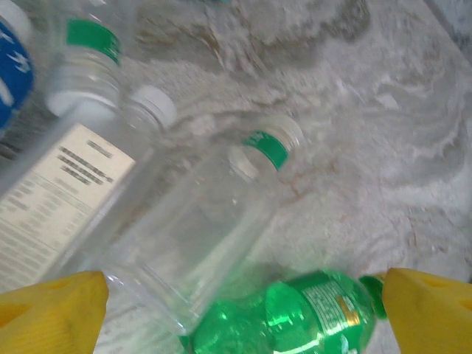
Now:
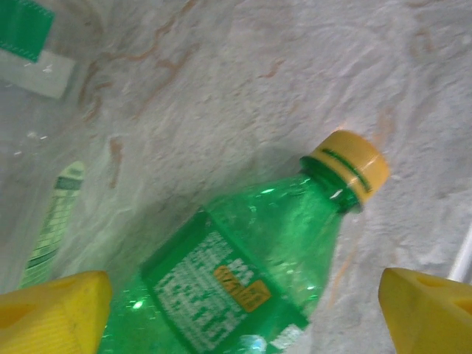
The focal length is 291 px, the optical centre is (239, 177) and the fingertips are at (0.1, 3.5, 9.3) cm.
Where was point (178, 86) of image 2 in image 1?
[297, 205]
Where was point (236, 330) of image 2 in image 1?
[341, 331]
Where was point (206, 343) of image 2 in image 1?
[327, 328]
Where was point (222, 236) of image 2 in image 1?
[338, 285]
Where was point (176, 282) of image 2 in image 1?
[316, 293]
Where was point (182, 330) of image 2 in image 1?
[318, 317]
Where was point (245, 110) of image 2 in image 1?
[324, 233]
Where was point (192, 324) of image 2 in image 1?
[323, 315]
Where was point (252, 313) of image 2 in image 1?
[350, 326]
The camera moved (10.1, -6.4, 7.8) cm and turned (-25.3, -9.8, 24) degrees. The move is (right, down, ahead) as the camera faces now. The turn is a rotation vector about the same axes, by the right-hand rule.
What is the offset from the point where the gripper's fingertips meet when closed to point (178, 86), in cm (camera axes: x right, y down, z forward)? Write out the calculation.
Same point in image 1: (297, 205)
Lens distortion: small
Corrected for the turn = (297, 205) rotated by (25.3, 9.8, -24) degrees = (335, 31)
Shift in x = 335 − 178 = 157 px
Pixels from centre = 335 − 239 = 96 px
Depth = (focal length × move right − pixels from centre × move ahead) / shift = (291 × 10.1 − 96 × 7.8) / 157 = (2939.1 − 748.8) / 157 = 2190.3 / 157 = 14.0 cm
Right of the camera = (x − centre x) × depth / focal length = (178 − 239) × 14.0 / 291 = -2.9 cm
Down from the camera = (y − centre y) × depth / focal length = (86 − 177) × 14.0 / 291 = -4.4 cm
Offset = (right, down, depth) − fingertips = (-2.9, -4.4, 14.0) − (0.1, 3.5, 9.3) = (-3.0, -7.9, 4.7) cm
Between the fingers? no
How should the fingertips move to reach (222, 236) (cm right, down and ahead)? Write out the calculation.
Same point in image 1: (338, 285)
Lens distortion: small
Corrected for the turn = (338, 285) rotated by (25.3, 9.8, -24) degrees = (404, 96)
Shift in x = 404 − 222 = 182 px
Pixels from centre = 404 − 239 = 165 px
Depth = (focal length × move right − pixels from centre × move ahead) / shift = (291 × 10.1 − 165 × 7.8) / 182 = (2939.1 − 1287) / 182 = 1652.1 / 182 = 9.1 cm
Right of the camera = (x − centre x) × depth / focal length = (222 − 239) × 9.1 / 291 = -0.5 cm
Down from the camera = (y − centre y) × depth / focal length = (236 − 177) × 9.1 / 291 = 1.8 cm
Offset = (right, down, depth) − fingertips = (-0.5, 1.8, 9.1) − (0.1, 3.5, 9.3) = (-0.6, -1.7, -0.2) cm
Between the fingers? maybe
